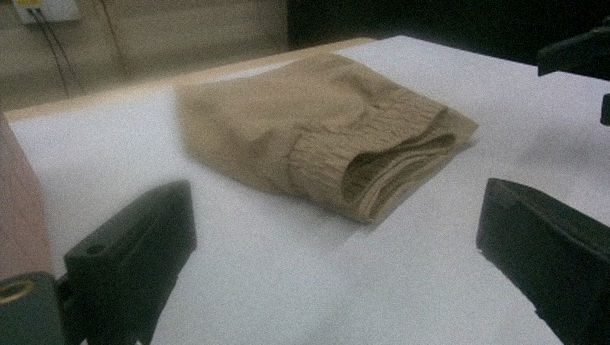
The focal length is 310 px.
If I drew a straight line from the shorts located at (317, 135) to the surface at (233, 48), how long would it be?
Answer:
61.7in.
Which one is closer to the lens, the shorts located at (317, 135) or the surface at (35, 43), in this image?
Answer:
The shorts located at (317, 135).
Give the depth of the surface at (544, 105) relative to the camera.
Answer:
15.2in.
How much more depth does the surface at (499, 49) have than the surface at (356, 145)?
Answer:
25.3in.
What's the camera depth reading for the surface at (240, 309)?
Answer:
6.6in.
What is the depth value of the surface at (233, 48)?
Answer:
63.7in.
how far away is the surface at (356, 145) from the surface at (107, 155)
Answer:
8.8in.
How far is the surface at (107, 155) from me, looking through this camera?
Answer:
11.1in.
